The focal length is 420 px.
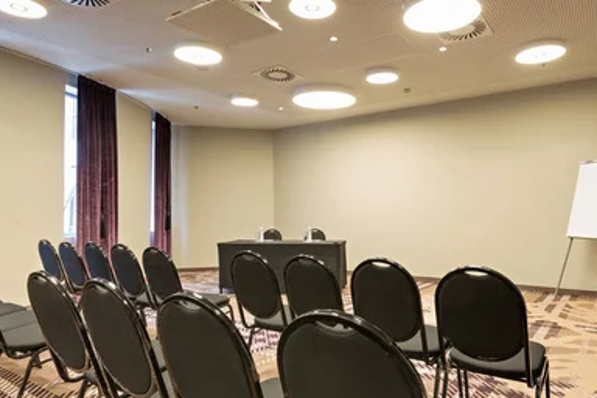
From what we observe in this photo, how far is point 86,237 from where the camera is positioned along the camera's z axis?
6.39m

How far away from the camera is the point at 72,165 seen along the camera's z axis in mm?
6412

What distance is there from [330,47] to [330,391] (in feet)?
14.4

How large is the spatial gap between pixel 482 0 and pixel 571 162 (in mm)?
3608

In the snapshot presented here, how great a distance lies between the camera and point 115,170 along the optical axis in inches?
276

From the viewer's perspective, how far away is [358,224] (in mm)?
8444

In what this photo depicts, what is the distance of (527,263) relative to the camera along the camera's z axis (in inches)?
251

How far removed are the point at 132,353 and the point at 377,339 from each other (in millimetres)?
1073

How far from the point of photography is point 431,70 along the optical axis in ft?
18.7

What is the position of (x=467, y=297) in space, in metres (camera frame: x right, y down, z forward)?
(0.81, 0.48, 1.94)

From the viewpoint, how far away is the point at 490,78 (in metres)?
5.96

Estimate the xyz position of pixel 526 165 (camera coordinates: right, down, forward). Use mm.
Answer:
(3640, -524, 6474)

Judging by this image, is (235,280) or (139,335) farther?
(235,280)

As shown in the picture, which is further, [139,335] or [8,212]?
[8,212]

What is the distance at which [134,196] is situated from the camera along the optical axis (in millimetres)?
7637

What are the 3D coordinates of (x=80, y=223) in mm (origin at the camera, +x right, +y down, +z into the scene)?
(-3134, 371, 6340)

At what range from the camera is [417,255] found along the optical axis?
25.0 feet

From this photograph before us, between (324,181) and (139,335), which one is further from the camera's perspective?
(324,181)

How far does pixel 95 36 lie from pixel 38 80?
5.42 ft

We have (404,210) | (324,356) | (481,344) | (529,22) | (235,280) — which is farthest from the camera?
(404,210)

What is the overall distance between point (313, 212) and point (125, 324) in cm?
758

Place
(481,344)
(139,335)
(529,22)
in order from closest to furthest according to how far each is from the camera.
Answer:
(139,335), (481,344), (529,22)

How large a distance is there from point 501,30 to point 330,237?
5.42 m
